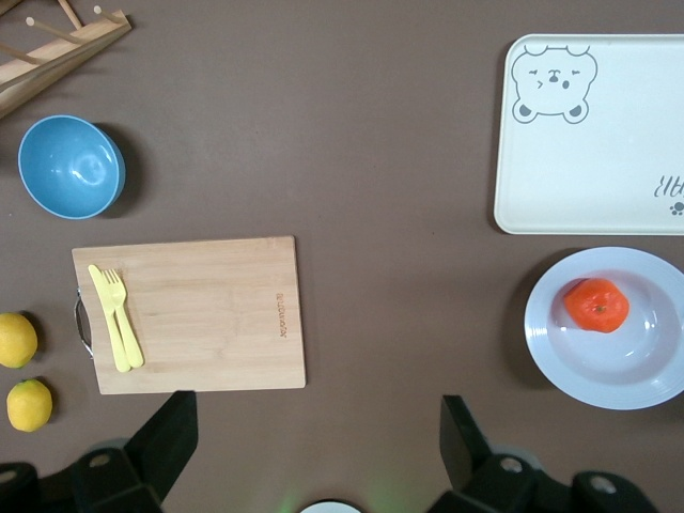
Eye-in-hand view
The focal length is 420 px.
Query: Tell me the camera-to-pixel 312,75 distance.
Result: 0.564 meters.
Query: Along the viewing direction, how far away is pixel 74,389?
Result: 0.670 meters.
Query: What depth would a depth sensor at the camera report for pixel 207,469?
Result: 0.697 meters.
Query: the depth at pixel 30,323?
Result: 0.647 meters.
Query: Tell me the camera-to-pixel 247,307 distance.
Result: 0.622 meters.
